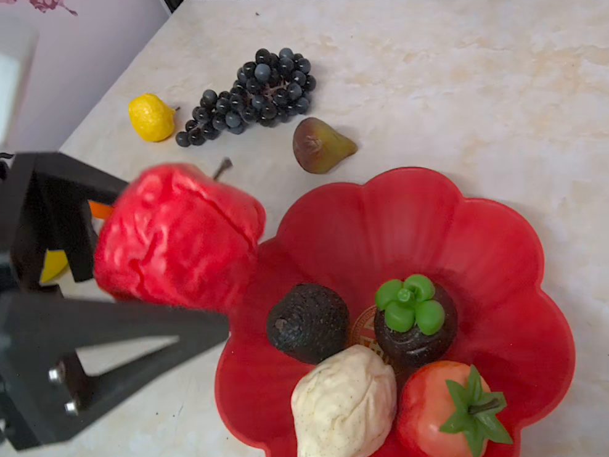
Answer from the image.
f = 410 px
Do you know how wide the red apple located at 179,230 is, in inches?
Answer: 2.5 in.
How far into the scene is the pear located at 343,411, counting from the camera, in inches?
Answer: 10.2 in.
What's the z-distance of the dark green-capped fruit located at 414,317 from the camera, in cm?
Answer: 28.8 cm.
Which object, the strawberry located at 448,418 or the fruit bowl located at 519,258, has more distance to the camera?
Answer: The fruit bowl.
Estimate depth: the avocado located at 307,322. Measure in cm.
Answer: 29.3 cm.
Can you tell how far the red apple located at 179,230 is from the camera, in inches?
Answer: 6.7 in.
